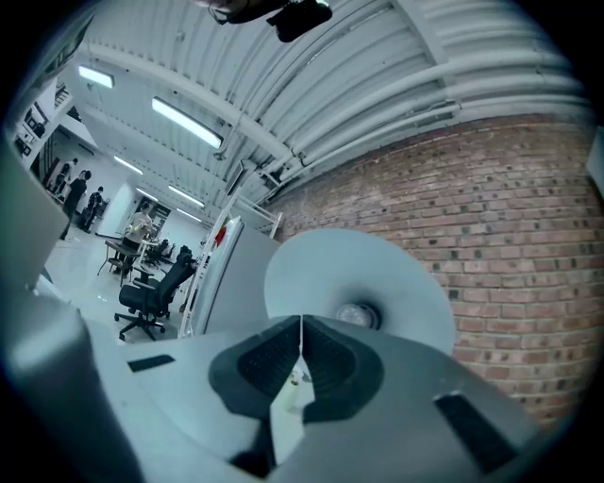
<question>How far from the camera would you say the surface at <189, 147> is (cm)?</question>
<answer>Approx. 202.9 cm.</answer>
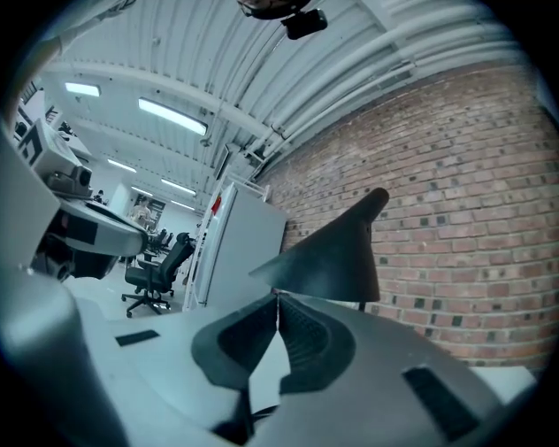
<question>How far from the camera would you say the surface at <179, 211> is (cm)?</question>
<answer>Approx. 544.1 cm.</answer>
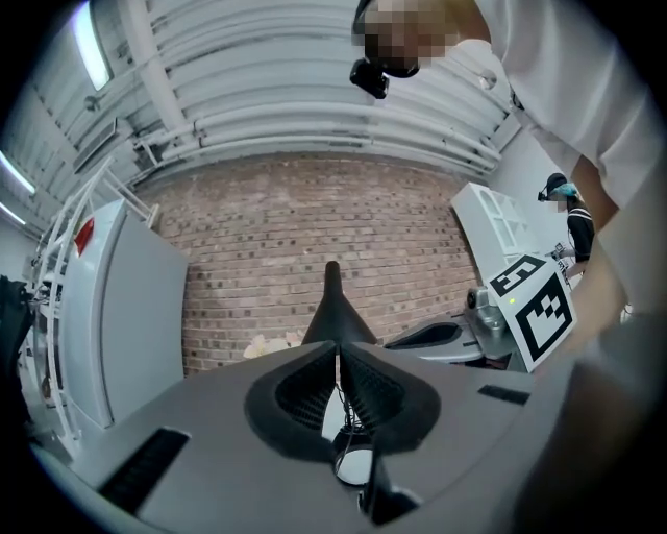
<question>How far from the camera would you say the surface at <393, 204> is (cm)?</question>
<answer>Approx. 116.9 cm.</answer>
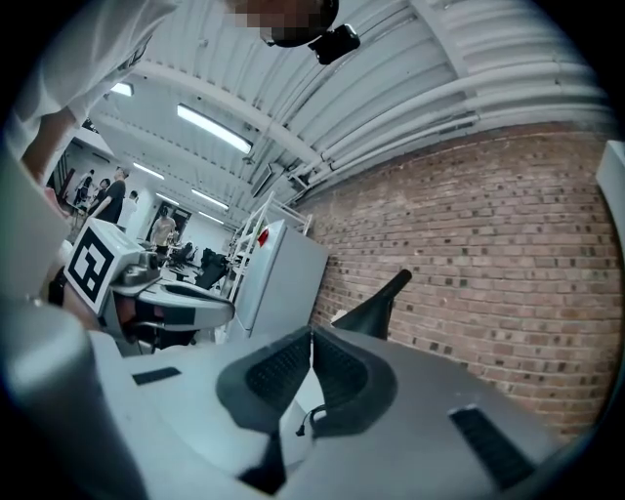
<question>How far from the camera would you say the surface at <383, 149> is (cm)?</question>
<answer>Approx. 116.3 cm.</answer>
